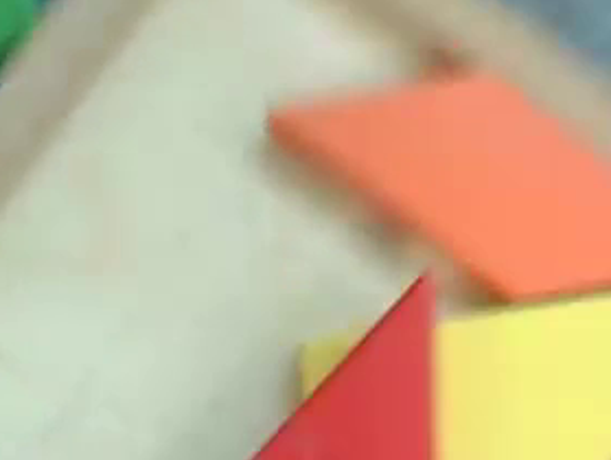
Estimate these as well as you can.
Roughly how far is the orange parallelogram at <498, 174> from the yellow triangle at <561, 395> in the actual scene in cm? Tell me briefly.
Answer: ~4.1 cm
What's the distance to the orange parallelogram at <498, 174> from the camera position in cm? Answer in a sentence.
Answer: That's 18.4 cm.
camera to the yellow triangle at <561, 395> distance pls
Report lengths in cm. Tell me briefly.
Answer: Estimated at 17.5 cm.
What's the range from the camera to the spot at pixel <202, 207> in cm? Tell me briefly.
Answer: Somewhere near 18.5 cm.
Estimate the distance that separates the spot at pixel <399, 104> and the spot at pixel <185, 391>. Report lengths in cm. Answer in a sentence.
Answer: That's roughly 6.6 cm.
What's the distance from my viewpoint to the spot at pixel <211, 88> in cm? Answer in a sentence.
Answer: Its depth is about 19.1 cm.
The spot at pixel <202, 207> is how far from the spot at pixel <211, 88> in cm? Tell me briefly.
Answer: Approximately 2.3 cm.
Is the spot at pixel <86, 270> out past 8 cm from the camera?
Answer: Yes.
